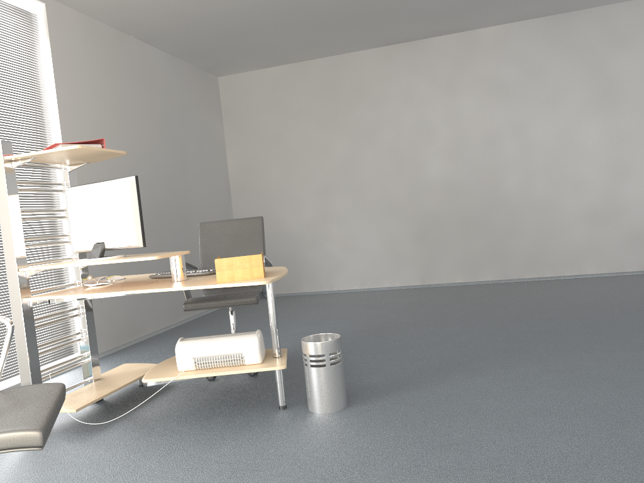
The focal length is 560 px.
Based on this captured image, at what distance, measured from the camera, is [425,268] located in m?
6.89

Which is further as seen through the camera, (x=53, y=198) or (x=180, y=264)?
(x=53, y=198)

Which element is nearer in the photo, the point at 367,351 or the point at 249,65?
the point at 367,351

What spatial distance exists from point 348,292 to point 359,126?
210 centimetres

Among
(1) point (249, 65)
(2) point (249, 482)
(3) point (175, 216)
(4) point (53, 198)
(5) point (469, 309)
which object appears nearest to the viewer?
(2) point (249, 482)

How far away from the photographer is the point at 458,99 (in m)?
6.64

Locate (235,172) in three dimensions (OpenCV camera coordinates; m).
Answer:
(-1.16, -0.92, 7.48)

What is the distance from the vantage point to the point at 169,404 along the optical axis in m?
3.26

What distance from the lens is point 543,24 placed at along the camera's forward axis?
6.33m

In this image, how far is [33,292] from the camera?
3.05 metres

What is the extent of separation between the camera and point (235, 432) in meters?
2.71

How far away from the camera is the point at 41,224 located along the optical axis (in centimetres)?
434

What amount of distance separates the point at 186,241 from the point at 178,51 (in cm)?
212

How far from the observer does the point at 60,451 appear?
2694 millimetres

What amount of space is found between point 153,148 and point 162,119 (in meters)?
0.41

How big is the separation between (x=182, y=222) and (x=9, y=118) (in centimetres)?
234

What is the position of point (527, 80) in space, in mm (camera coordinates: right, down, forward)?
(2363, -1856, 6417)

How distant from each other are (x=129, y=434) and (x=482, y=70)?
556 cm

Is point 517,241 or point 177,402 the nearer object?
point 177,402

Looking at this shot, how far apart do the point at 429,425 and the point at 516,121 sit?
4857 mm

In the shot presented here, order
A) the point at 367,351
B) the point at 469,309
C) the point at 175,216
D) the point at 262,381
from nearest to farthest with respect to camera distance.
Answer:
the point at 262,381 → the point at 367,351 → the point at 469,309 → the point at 175,216

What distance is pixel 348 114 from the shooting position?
7011 millimetres

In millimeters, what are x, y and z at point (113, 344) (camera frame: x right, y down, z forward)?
(-1843, 909, 4929)
